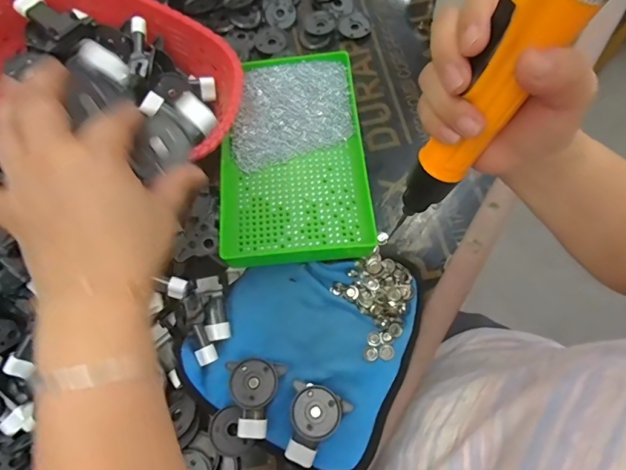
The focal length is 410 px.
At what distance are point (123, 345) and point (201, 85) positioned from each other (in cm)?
33.8

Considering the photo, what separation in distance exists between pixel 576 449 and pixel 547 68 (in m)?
0.199

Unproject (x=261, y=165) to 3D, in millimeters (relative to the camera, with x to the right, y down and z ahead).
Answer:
(-56, -75, 444)

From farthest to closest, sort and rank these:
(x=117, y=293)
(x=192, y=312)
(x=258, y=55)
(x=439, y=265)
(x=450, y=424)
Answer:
1. (x=258, y=55)
2. (x=439, y=265)
3. (x=192, y=312)
4. (x=450, y=424)
5. (x=117, y=293)

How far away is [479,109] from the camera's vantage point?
21.8 cm

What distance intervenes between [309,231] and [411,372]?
0.550 ft

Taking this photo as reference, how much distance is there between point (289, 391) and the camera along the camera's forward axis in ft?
1.234

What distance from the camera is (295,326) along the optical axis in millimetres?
401

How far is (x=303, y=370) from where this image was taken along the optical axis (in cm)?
38.4

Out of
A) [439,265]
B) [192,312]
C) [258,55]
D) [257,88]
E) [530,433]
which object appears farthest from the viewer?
[258,55]

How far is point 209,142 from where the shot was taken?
0.385 meters

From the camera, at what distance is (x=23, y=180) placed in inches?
8.07

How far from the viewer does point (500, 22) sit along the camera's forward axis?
0.609 ft

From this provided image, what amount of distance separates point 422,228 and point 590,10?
27.0 centimetres

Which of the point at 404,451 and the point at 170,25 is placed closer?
the point at 404,451

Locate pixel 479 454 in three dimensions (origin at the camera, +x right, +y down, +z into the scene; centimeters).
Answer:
(12.0, 15.8, 29.4)

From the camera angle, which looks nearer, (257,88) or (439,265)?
(439,265)

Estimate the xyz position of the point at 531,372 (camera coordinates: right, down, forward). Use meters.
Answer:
(0.167, 0.105, 0.312)

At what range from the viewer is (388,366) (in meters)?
0.381

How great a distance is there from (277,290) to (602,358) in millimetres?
269

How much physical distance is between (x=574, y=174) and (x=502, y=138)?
0.208 ft

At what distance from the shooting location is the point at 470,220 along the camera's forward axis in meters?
0.426

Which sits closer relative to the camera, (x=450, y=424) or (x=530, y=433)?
(x=530, y=433)
